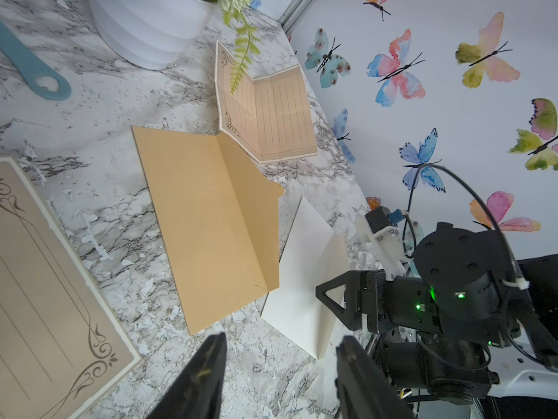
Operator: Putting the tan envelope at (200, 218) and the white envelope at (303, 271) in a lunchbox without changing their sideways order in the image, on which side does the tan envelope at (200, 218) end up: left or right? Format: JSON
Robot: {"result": "left"}
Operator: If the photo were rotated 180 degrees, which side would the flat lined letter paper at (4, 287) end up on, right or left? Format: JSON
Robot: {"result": "right"}
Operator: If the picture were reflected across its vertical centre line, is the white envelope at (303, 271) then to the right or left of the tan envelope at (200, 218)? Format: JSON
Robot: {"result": "left"}
